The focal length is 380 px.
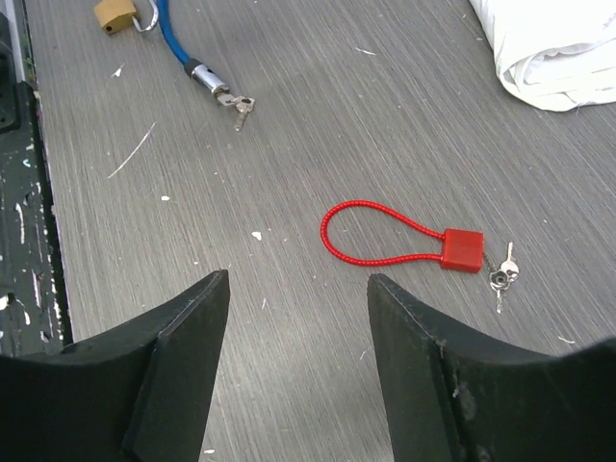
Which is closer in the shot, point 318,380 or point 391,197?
point 318,380

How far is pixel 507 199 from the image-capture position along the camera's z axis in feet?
1.126

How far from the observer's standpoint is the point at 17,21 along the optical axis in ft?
1.613

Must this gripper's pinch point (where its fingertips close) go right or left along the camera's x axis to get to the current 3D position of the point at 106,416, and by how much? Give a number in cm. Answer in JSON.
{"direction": "left", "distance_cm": 2.9}

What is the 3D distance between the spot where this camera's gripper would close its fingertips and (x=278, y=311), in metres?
0.190

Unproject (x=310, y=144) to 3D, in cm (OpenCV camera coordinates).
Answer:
(0.8, -9.2, 38.6)

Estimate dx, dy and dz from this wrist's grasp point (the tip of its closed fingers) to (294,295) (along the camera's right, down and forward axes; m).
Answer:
(-0.006, 0.035, 0.186)

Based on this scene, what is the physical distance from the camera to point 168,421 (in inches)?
3.36

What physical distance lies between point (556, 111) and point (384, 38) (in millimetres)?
195

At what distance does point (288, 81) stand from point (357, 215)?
0.177m

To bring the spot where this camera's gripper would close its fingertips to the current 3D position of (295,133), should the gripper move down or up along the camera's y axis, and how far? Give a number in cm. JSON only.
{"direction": "up", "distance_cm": 12.4}

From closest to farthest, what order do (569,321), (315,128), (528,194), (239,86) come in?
1. (569,321)
2. (528,194)
3. (315,128)
4. (239,86)

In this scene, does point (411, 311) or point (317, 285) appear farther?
point (317, 285)

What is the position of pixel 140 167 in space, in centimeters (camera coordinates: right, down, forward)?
(-17.3, -7.1, 39.9)

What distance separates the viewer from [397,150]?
0.373 meters

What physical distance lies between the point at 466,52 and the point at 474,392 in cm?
43.7

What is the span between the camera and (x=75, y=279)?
0.363 m

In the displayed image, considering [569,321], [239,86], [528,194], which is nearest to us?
[569,321]

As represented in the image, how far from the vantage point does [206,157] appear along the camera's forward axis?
15.54 inches

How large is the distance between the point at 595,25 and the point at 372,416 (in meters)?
0.391

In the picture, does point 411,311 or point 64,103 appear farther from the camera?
point 64,103

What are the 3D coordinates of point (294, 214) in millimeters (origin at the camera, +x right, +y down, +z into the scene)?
(-8, -20, 362)

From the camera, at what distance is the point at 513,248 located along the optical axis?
328 millimetres

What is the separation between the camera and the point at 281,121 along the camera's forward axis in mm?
399

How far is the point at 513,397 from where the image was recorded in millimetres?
51

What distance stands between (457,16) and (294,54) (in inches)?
7.45

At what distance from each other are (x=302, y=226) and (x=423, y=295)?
123 mm
